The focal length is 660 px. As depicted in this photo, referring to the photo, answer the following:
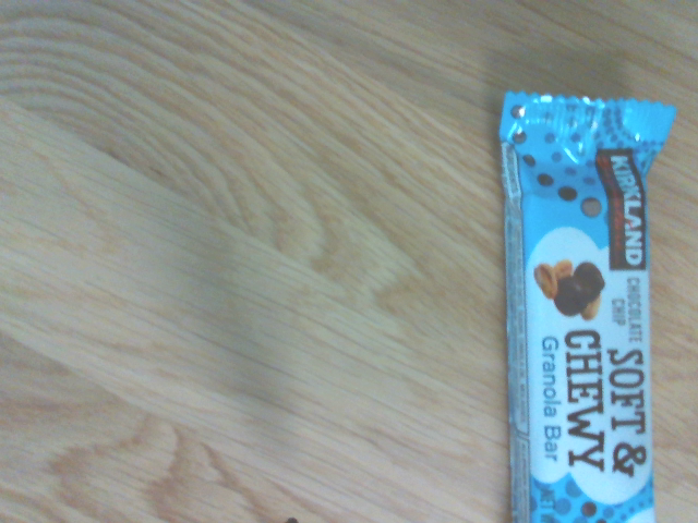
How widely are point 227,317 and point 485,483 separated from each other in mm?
80

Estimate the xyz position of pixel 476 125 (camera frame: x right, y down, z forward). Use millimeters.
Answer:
(33, -35, 177)

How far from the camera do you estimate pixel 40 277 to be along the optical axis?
17.0cm

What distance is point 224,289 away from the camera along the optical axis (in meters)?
0.172

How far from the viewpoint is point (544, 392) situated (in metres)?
0.159

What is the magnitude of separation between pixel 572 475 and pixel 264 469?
76 mm

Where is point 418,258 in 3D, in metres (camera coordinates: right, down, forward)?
(0.018, 0.001, 0.175)

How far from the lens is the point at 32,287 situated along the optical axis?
17.0 centimetres

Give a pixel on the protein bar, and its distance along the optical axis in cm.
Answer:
(582,328), 16.0 cm

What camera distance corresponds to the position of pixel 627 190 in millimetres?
164

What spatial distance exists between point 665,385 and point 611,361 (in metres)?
0.028

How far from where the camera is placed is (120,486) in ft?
0.557

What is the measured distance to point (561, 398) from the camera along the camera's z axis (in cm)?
15.9

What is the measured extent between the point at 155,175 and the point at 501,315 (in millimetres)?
98

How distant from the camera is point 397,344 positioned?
0.174 meters
